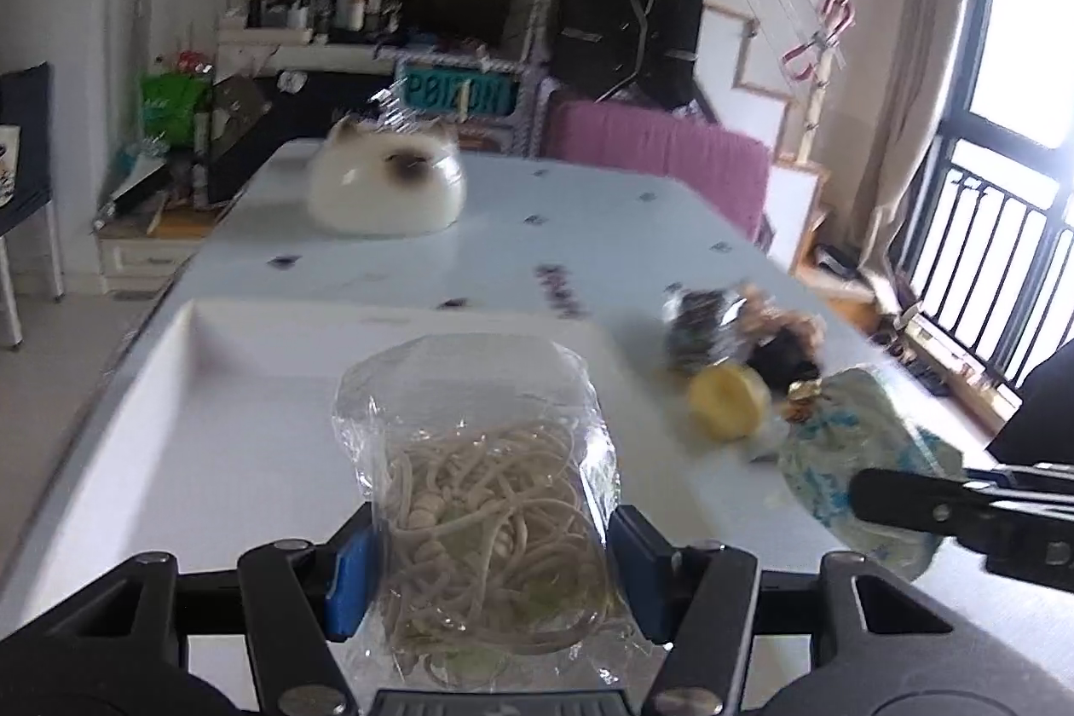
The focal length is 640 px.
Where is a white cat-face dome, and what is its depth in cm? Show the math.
Location: (385, 181)
Edge pixels: (381, 236), (391, 131)
Span in the image = √((391 - 381)² + (236 - 131)²) = 105 px
Real span ≈ 11.0 cm
Depth = focal length × real span / span in the image = 640 × 11.0 / 105 = 67.0 cm
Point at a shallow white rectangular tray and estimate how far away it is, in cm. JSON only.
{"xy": [228, 394], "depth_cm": 37.6}
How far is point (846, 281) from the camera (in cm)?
249.0
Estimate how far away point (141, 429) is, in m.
0.295
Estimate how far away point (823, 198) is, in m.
2.681
